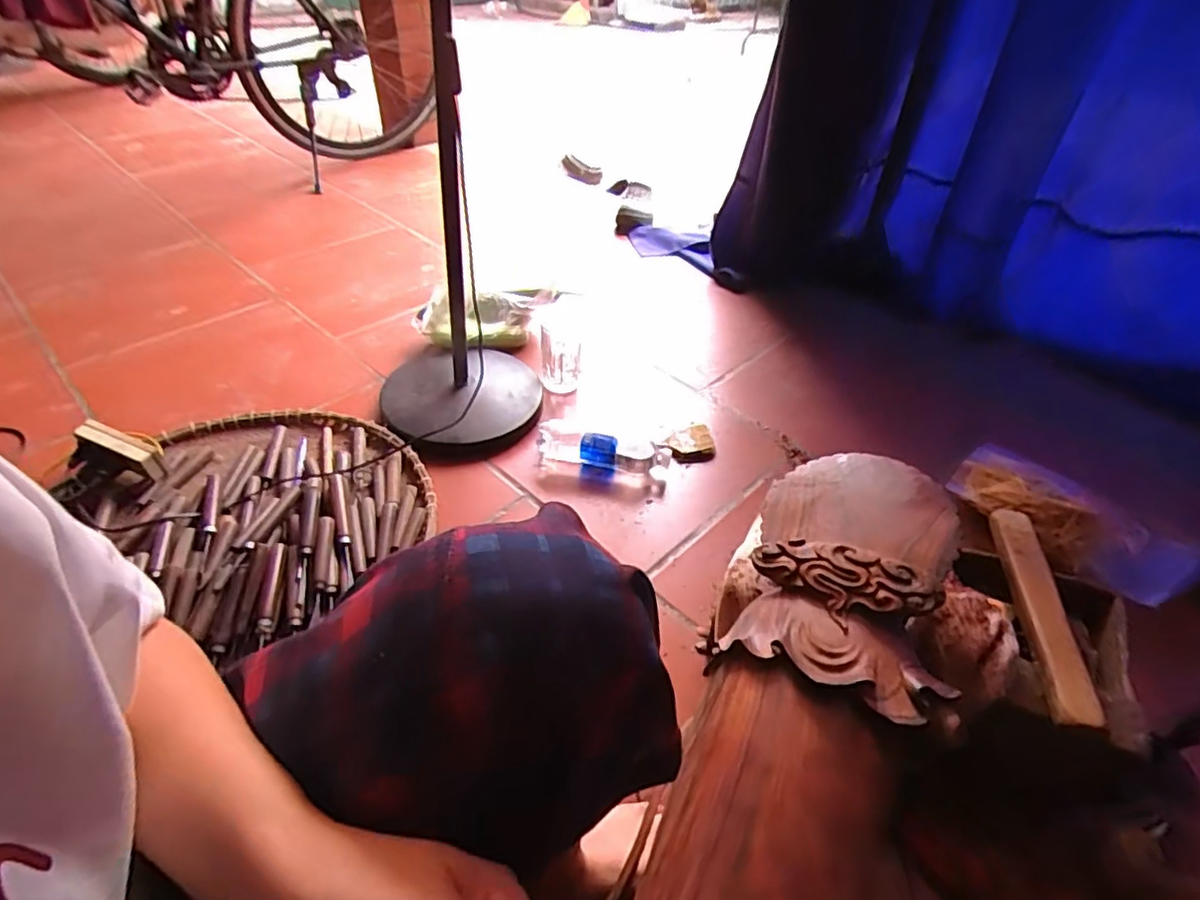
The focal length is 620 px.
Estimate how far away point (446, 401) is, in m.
1.04
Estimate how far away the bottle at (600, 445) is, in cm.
96.9
